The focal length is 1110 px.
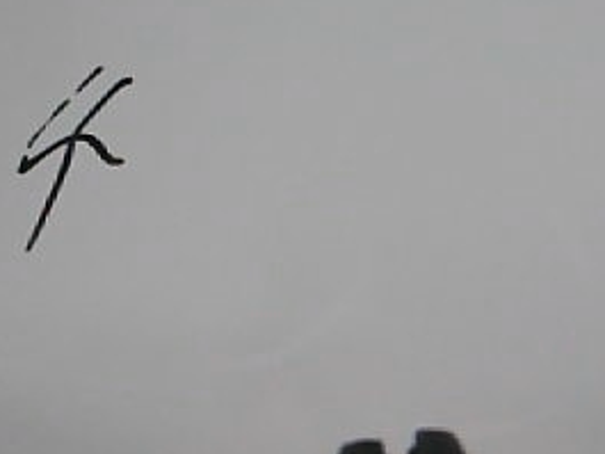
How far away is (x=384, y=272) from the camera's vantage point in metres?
0.264

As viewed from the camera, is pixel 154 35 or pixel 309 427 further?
pixel 154 35

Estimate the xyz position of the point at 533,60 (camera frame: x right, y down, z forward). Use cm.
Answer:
(5.6, -4.1, 26.8)

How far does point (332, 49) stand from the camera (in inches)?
11.85

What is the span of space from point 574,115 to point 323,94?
0.232 ft

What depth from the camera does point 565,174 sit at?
0.251 meters

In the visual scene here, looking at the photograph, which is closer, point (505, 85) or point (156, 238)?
point (505, 85)

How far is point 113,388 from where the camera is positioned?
0.946 feet

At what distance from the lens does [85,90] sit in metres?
0.341

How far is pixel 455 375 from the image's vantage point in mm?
244

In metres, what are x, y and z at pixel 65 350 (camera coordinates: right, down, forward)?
(-0.062, 0.032, 0.301)

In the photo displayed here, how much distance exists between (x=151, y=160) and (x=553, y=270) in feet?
0.408

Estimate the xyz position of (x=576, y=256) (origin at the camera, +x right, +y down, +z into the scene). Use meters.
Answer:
(0.060, 0.007, 0.242)

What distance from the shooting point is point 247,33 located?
0.319 meters

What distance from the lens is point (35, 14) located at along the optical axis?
37.0 centimetres

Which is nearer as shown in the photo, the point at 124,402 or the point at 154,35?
the point at 124,402

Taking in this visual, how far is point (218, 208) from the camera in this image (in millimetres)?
297

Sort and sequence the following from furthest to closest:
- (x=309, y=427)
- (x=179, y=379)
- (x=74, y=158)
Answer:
(x=74, y=158) > (x=179, y=379) > (x=309, y=427)

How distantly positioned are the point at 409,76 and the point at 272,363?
81 mm

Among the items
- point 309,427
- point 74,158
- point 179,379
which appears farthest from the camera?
point 74,158

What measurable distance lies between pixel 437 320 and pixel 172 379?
7.1 centimetres

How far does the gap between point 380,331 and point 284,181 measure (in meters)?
0.053

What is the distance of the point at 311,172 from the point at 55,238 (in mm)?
81
